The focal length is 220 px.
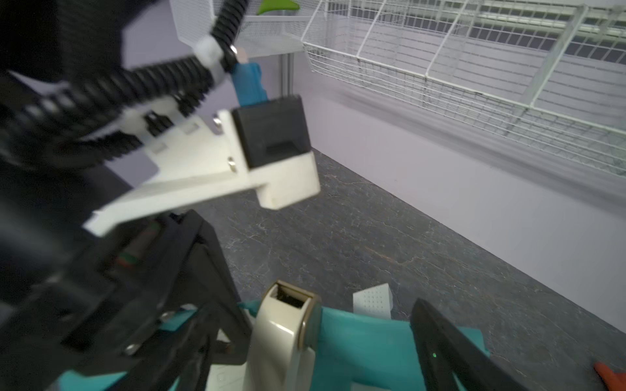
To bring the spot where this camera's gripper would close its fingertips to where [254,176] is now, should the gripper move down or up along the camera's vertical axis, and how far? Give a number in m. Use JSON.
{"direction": "up", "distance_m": 0.056}

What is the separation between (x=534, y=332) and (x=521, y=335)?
27 millimetres

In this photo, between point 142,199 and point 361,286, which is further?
point 361,286

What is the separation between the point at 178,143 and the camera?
0.093m

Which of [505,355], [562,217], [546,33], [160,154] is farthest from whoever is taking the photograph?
[562,217]

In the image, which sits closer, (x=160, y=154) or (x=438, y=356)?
(x=438, y=356)

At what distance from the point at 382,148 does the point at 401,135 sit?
0.056m

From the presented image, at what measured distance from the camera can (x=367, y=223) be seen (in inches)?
20.04

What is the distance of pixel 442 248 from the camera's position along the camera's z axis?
47.4 cm

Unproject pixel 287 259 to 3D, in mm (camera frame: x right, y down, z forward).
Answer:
(-53, 125, 426)

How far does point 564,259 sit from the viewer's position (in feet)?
1.275

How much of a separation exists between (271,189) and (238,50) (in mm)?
57

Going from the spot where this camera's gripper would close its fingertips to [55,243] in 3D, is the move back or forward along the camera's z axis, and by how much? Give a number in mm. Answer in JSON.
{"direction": "back", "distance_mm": 22}

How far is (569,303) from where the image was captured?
15.97 inches

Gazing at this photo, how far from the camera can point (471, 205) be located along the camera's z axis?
1.507 ft

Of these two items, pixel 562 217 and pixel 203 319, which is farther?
pixel 562 217

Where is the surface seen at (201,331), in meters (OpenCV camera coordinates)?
(-0.044, 0.051, 0.085)

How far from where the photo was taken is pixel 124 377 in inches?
2.42

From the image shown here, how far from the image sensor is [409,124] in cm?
48.3

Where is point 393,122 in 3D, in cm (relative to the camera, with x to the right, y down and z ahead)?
(18.1, -14.6, 50.6)

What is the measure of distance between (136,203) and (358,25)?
539 millimetres

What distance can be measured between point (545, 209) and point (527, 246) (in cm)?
7.6

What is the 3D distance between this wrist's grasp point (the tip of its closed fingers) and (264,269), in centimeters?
33.7

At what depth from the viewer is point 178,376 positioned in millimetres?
75

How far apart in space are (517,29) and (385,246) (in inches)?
15.51

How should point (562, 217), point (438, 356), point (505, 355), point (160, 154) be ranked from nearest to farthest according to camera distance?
point (438, 356)
point (160, 154)
point (505, 355)
point (562, 217)

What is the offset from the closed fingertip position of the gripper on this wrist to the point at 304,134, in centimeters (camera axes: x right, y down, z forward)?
(-0.5, -7.3, 0.1)
